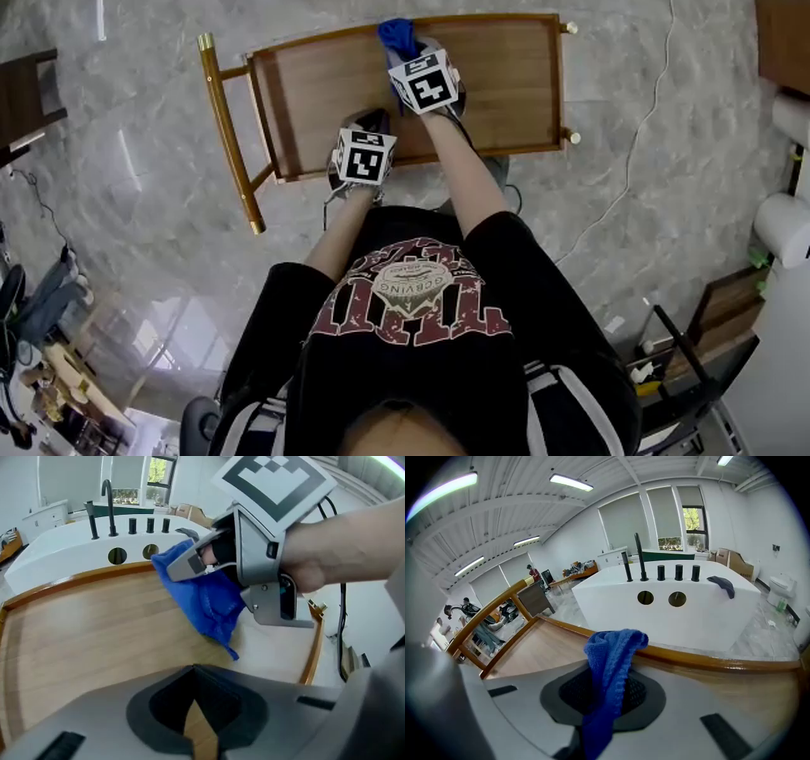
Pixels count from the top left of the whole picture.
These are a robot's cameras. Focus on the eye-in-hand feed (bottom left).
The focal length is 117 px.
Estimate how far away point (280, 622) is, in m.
0.11
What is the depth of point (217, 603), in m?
0.14
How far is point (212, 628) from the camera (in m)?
0.14
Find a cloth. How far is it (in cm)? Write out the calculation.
Pixel: (208, 602)
Edge pixels: (186, 615), (225, 575)
Span in the image = sqrt((225 - 186)^2 + (615 - 575)^2) = 56 px
Actual span: about 7.0 cm
Depth = focal length * actual span / span in the image = 117 * 7.0 / 56 = 14.6 cm
